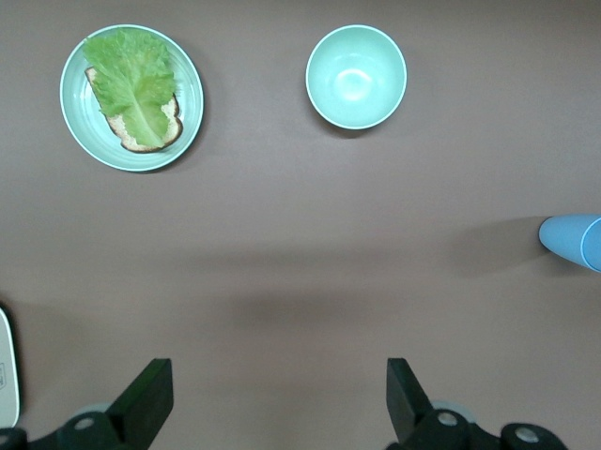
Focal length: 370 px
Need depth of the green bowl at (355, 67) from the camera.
518 mm

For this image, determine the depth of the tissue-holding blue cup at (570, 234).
496 mm

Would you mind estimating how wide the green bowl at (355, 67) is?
134 mm

